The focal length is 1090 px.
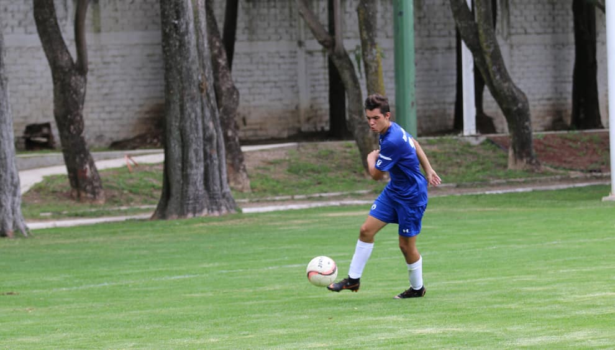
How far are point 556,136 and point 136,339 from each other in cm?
3423

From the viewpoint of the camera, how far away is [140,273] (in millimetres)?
14711

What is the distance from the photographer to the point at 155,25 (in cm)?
4109

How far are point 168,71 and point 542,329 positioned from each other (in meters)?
17.9

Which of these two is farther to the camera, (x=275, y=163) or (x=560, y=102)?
(x=560, y=102)

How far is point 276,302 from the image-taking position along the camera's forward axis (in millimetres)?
10719

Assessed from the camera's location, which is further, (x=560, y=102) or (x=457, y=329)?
(x=560, y=102)

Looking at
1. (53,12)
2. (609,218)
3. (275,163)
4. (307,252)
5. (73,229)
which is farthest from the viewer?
(275,163)

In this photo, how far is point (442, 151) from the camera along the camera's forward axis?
3831cm

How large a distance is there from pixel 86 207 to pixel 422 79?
19.3 m

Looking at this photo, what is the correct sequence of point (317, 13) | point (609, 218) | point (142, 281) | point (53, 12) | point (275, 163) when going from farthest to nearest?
point (317, 13), point (275, 163), point (53, 12), point (609, 218), point (142, 281)

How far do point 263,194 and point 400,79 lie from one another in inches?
336

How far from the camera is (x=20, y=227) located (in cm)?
2150

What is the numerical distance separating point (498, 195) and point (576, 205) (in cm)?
429

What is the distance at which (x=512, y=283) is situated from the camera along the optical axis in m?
11.2

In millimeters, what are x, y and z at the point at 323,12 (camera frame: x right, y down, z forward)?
(648, -6403, 43000)

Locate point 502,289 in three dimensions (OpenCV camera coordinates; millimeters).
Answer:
(1906, 1118, 10695)

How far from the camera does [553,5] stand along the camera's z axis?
46.2 meters

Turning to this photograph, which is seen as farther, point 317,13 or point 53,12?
point 317,13

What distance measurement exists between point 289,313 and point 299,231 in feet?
35.8

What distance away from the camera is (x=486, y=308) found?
9.35m

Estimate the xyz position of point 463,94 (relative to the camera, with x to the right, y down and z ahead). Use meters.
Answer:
(5.71, -2.95, 39.94)

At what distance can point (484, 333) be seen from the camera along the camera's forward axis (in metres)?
8.02
